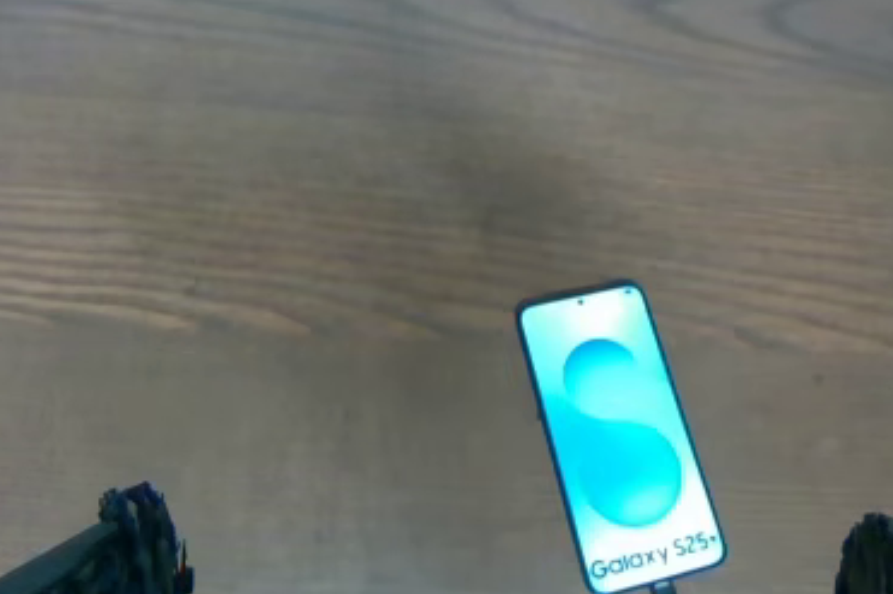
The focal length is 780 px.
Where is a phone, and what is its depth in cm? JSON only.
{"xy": [643, 525], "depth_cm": 40.3}
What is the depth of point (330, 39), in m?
0.51
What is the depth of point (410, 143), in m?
0.48
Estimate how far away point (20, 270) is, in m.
0.43
